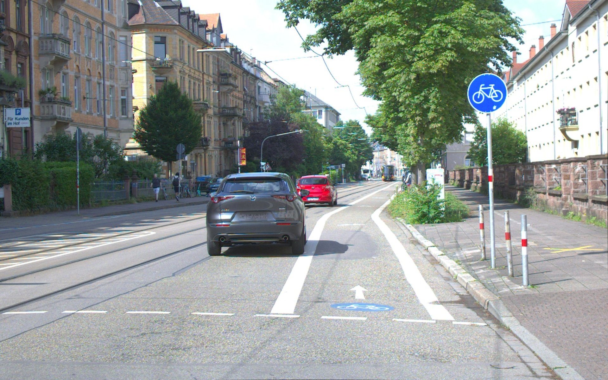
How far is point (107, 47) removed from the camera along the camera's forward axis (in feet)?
252

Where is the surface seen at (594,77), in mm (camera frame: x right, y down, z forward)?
(17361, -6437, 64428)

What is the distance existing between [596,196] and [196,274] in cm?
1318

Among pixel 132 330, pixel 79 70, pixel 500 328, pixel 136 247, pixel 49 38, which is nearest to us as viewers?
pixel 132 330

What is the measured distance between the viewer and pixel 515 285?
1372 cm

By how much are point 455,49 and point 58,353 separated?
2851 cm

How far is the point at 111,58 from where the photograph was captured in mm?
76991

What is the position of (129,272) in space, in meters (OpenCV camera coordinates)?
(-2.68, 1.33, 16.86)

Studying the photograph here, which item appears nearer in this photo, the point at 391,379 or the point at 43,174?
the point at 391,379

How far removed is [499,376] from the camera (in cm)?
840

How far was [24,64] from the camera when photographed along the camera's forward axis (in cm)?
6002

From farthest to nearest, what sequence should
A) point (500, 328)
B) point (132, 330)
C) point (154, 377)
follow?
point (500, 328) → point (132, 330) → point (154, 377)

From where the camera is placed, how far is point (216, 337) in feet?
32.7

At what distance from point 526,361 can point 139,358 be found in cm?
323

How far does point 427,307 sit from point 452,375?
4.31 m

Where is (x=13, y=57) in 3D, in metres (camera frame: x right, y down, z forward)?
(-14.13, -6.25, 53.18)

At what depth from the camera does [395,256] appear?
19652mm

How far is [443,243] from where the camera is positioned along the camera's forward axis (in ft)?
72.6

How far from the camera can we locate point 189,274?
16430mm

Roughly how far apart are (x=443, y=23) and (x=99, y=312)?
31.9 meters

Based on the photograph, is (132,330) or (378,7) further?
(378,7)

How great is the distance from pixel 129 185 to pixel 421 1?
27260mm

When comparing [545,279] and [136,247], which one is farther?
[136,247]
